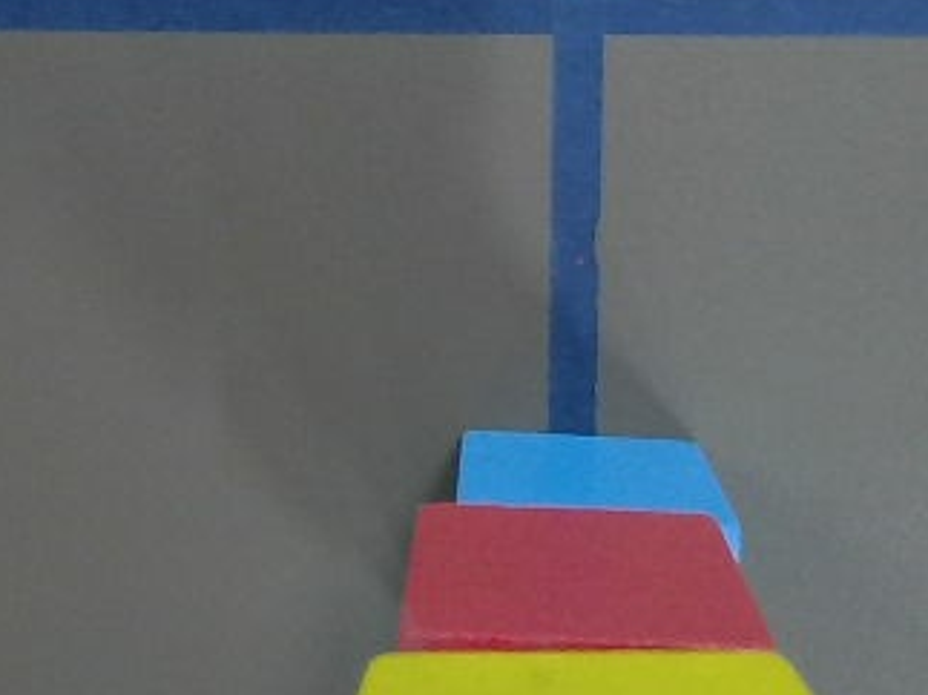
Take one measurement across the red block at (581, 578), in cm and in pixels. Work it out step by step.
Actual span: about 4.5 cm
Opposite edges: (409, 578), (742, 578)
Apparent span = 742 - 409 = 333 px
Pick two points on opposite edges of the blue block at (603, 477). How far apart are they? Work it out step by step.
Actual span: about 5.2 cm
Opposite edges: (464, 451), (727, 501)
Apparent span = sqrt((727 - 464)^2 + (501 - 451)^2) = 268 px
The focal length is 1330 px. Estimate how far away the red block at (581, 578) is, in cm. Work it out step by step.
Depth = focal length * actual span / apparent span = 1330 * 4.5 / 333 = 18.0 cm
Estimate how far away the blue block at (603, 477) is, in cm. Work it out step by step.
Depth = focal length * actual span / apparent span = 1330 * 5.2 / 268 = 25.8 cm
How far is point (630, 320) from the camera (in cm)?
26.8
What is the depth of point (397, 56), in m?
0.262
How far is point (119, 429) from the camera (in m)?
0.272
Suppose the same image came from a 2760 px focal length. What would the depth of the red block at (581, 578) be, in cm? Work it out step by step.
Depth = focal length * actual span / apparent span = 2760 * 4.5 / 333 = 37.3 cm
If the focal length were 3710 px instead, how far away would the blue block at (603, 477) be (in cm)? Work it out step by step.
Depth = focal length * actual span / apparent span = 3710 * 5.2 / 268 = 72.0 cm
